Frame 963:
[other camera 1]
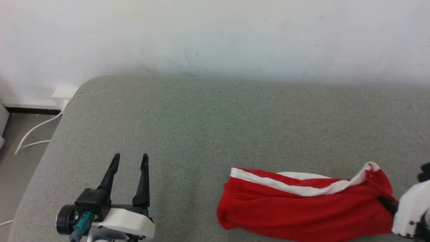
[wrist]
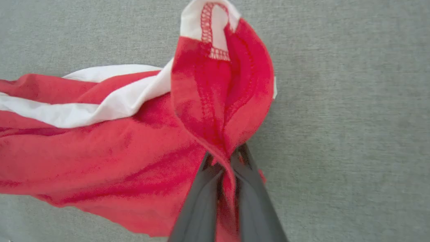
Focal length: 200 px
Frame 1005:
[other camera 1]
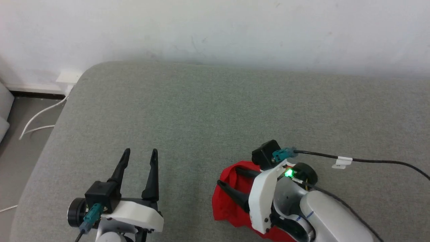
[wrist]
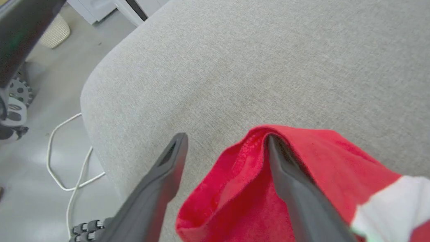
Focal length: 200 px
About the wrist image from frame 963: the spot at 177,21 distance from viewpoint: 0.19 metres
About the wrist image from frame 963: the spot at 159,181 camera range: 0.16 metres
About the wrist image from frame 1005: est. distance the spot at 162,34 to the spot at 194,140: 0.23 metres
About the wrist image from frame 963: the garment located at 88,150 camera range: 0.17 metres
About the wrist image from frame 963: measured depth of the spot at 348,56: 0.14 metres
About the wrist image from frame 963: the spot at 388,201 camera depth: 0.12 metres
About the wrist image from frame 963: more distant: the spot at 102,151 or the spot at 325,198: The spot at 102,151
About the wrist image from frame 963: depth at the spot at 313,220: 0.14 metres
